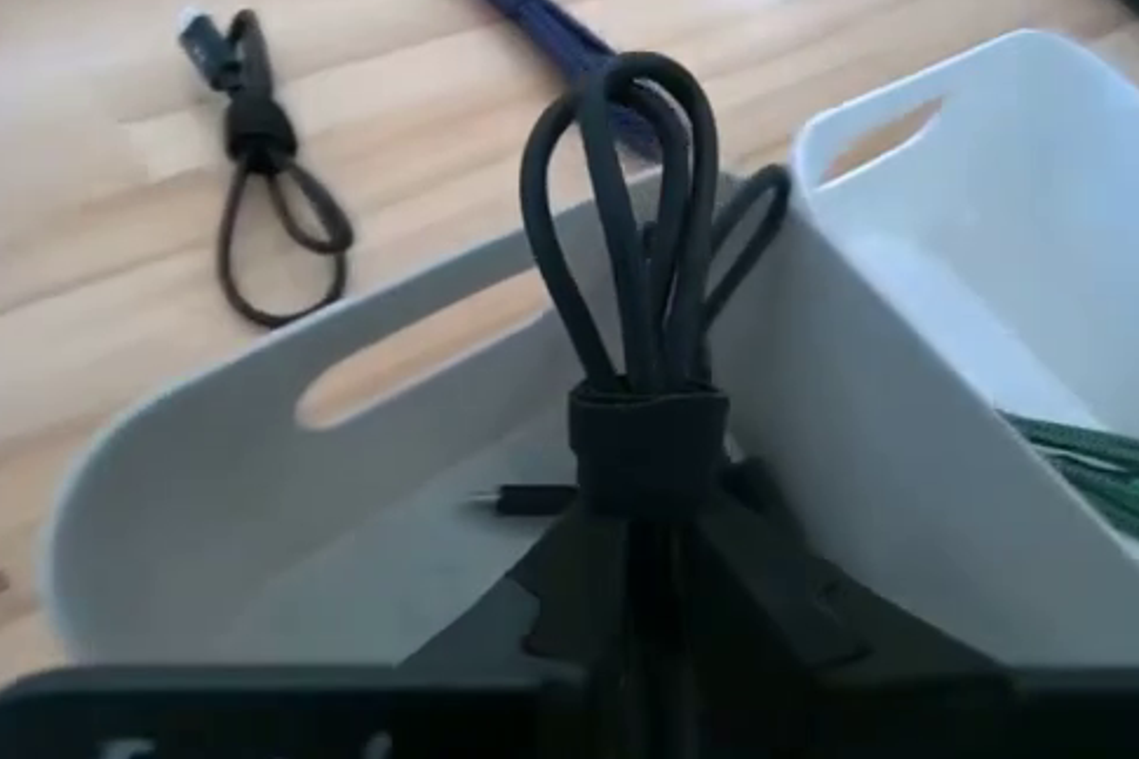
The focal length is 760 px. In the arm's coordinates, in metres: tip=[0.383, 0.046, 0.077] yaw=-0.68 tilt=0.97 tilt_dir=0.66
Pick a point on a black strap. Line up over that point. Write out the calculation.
Black strap: at (649, 428)
Where the gripper would land: (656, 519)
Offset right in the picture: about -0.010 m
Offset up in the picture: about 0.002 m
Picture right, in the arm's axes = (cos(yaw), sin(yaw)) = (cos(-0.68), sin(-0.68)) = (0.778, -0.629)
Picture up, in the arm's axes = (-sin(yaw), cos(yaw)) = (0.629, 0.778)
Move = offset right * picture right + offset up * picture up = -0.010 * (0.778, -0.629) + 0.002 * (0.629, 0.778) = (-0.007, 0.008) m
Target = tip + move = (0.383, 0.046) + (-0.007, 0.008) = (0.376, 0.054) m
Length of the move = sqrt((-0.007)^2 + 0.008^2) = 0.011 m
Lined up before the move (within 0.02 m)? 0.011 < 0.02, so yes
